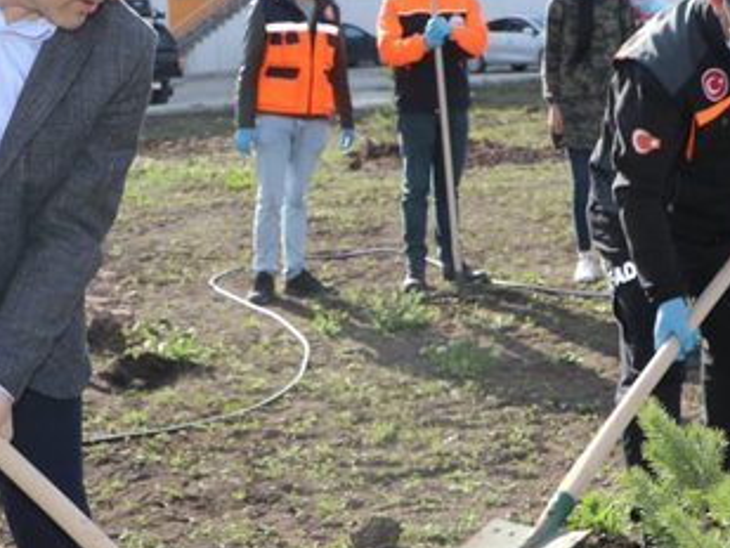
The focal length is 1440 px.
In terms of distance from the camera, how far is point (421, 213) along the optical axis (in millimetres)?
8233

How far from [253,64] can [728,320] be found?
4088 mm

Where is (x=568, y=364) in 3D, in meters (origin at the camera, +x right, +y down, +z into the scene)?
(0.93, 0.42, 6.64)

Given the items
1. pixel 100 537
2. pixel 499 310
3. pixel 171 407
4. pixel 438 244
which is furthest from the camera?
pixel 438 244

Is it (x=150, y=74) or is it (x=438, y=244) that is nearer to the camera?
(x=150, y=74)

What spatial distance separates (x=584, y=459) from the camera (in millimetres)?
3835

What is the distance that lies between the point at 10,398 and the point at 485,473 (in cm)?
280

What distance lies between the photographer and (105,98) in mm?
2724

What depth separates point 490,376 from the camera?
6460 mm

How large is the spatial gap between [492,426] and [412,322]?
1.78 m

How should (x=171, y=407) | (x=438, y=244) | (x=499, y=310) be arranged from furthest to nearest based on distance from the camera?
1. (x=438, y=244)
2. (x=499, y=310)
3. (x=171, y=407)

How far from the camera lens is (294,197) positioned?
8.10 metres

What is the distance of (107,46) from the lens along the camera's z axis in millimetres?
2722

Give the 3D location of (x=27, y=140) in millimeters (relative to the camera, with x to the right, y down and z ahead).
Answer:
(-626, -247, 2661)

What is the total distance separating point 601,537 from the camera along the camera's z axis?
426cm

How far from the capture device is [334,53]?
7951 mm

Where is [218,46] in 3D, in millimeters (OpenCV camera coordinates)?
(-3646, -5645, 35938)

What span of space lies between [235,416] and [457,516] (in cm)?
147

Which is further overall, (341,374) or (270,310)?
(270,310)

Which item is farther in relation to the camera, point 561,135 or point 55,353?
point 561,135

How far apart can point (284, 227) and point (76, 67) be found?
18.3 feet

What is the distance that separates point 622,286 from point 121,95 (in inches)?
75.1

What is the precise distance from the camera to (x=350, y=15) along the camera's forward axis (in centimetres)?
3835
